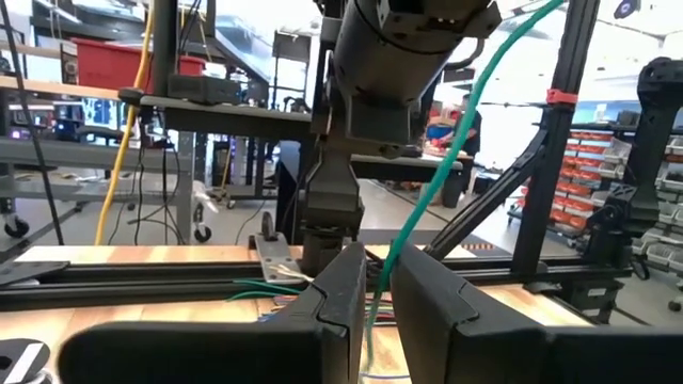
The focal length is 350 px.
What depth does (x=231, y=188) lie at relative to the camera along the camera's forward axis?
3555 mm

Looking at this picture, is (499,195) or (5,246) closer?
(499,195)

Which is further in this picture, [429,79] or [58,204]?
[58,204]

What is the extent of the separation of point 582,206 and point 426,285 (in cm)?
395.3

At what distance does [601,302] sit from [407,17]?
2.441ft

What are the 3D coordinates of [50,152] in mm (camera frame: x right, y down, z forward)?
(-1416, -209, 1648)

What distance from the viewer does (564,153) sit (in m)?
0.548

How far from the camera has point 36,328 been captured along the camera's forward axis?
33.9 centimetres

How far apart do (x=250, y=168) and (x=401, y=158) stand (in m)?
3.033

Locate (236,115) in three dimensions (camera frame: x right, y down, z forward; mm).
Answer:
(-238, -175, 760)

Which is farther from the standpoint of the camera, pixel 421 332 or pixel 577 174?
pixel 577 174

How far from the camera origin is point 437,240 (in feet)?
1.742

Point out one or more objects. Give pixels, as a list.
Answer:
- thin teal-green cord (439, 175)

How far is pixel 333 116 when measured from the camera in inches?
8.49

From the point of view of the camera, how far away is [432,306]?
0.219ft

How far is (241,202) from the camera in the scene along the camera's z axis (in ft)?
11.636

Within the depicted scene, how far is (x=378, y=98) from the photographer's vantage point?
0.628 ft

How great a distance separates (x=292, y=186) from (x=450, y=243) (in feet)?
2.946
